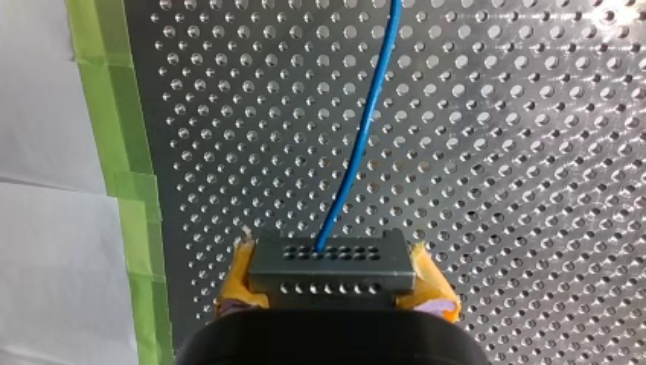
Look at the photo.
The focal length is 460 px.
Does the spot at (578, 330) fall at a range of less than 81 centimetres from the camera? Return a boolean. True
Checking: how far is the spot at (26, 137) from my camera right now (centimeters)? Leave out the unit. 42.0
farther from camera: the spot at (133, 276) than the spot at (524, 50)? Return a boolean. True
